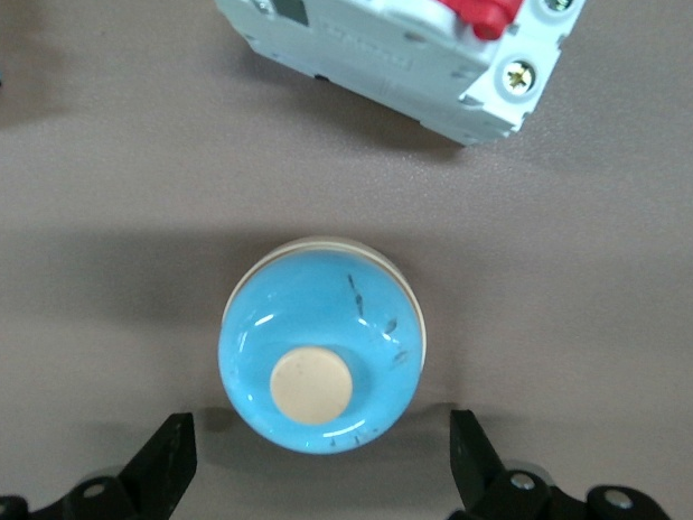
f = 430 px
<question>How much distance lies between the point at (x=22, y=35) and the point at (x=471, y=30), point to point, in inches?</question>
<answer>That's roughly 5.4 in.</answer>
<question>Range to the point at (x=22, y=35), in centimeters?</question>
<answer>Approximately 13.2 cm.</answer>
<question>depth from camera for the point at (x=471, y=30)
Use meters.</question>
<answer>Approximately 0.069 m.</answer>
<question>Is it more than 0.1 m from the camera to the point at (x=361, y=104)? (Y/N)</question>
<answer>Y</answer>
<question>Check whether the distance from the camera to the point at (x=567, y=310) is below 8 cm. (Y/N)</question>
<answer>N</answer>
